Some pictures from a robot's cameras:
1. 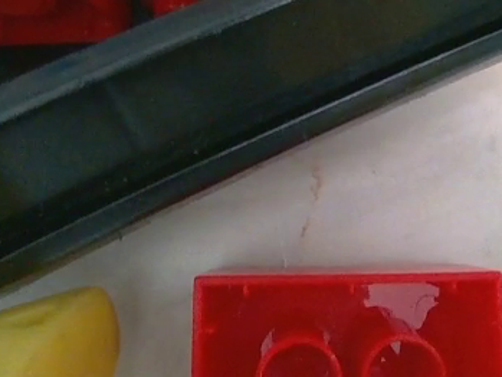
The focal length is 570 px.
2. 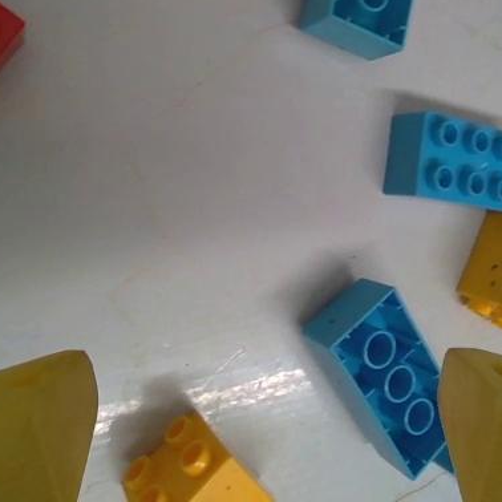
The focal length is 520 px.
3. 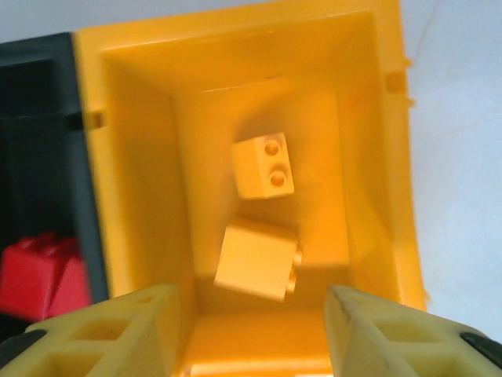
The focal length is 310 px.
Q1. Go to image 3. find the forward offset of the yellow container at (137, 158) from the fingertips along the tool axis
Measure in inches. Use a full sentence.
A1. The yellow container at (137, 158) lies ahead of the gripper tips, along the gripper axis, by 2.3 in.

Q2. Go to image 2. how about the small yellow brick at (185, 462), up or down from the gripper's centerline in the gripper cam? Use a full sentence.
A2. From the wrist cam's viewpoint, getting the tool on the small yellow brick at (185, 462) means going down.

